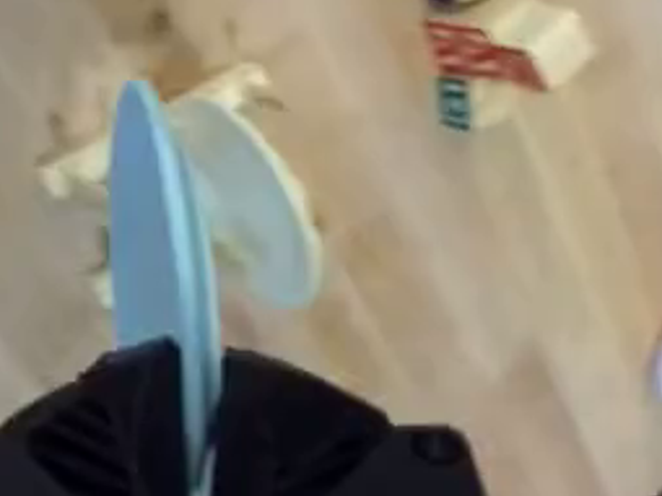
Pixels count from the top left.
distance camera to the spot at pixel (645, 271) (m): 0.699
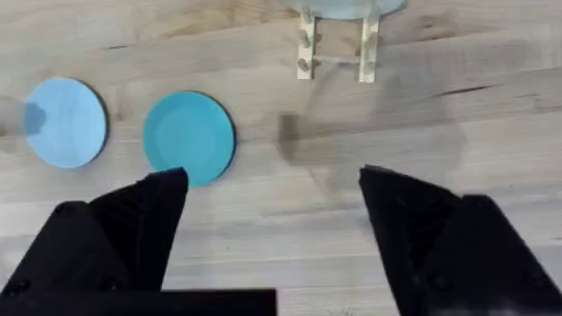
distance camera to the pale blue plate at (65, 122) (m): 0.478
